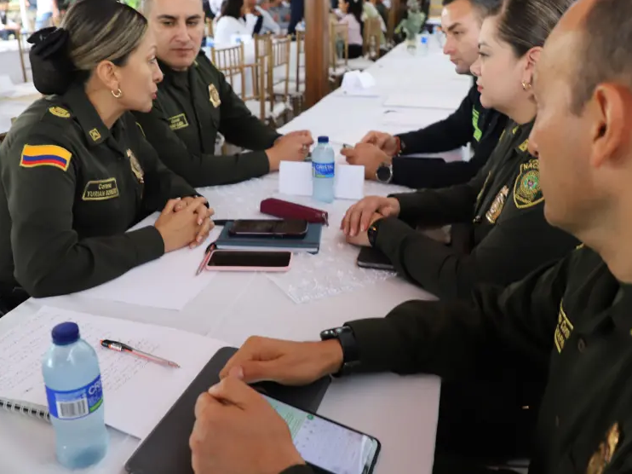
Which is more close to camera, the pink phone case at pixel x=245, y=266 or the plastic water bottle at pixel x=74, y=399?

The plastic water bottle.

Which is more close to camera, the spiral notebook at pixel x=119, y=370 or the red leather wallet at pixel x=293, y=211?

The spiral notebook.

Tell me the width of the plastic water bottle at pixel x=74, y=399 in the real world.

0.060 metres.

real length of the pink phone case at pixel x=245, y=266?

0.140 metres.

